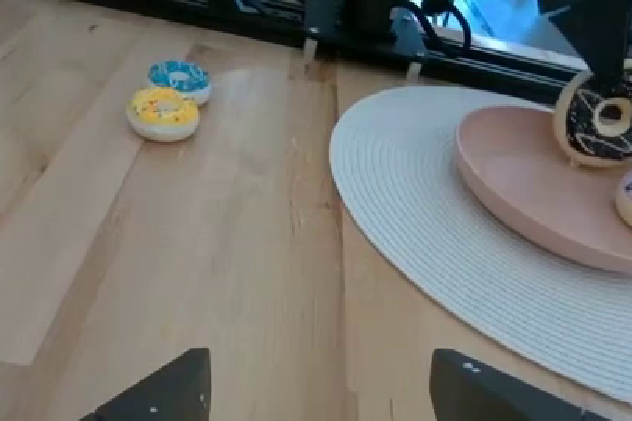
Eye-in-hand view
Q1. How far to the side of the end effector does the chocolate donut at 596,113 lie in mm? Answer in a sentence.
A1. The side offset from the fingertips to the chocolate donut at 596,113 works out to 231 mm right.

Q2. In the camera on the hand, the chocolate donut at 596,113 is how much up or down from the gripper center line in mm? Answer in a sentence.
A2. Measured in the wrist cam image, the chocolate donut at 596,113's vertical distance from the end effector's aim line is 43 mm up.

